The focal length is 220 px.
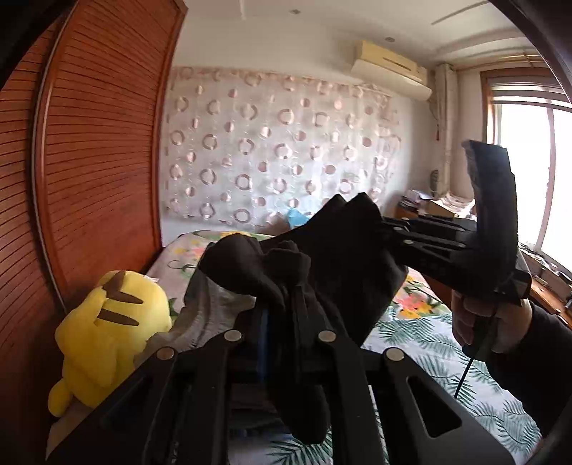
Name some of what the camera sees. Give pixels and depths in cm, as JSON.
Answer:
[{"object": "grey garment", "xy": [210, 311], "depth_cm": 22.7}, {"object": "black pants", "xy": [343, 264], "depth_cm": 15.6}, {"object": "bed", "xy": [421, 343], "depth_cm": 32.5}, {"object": "yellow plush toy", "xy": [107, 328], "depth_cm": 31.3}]

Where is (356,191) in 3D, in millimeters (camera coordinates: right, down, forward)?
(727, -467, 1985)

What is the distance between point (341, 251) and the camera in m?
0.160

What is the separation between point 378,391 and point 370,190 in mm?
2173

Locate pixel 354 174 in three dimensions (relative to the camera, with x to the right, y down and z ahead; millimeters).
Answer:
(697, -624, 1930)

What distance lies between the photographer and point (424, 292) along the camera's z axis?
1001 millimetres

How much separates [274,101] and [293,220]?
3.557ft

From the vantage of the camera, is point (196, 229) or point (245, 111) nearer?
point (245, 111)

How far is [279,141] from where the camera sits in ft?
5.852

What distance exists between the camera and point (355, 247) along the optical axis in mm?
160

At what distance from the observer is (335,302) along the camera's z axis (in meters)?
0.139

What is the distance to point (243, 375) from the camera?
0.062 m

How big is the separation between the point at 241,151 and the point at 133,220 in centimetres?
126.0

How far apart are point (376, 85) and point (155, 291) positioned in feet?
7.748

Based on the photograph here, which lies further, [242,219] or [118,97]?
[242,219]

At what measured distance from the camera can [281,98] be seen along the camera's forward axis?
163.8 centimetres

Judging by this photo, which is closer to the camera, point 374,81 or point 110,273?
point 110,273

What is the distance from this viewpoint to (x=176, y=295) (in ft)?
2.114
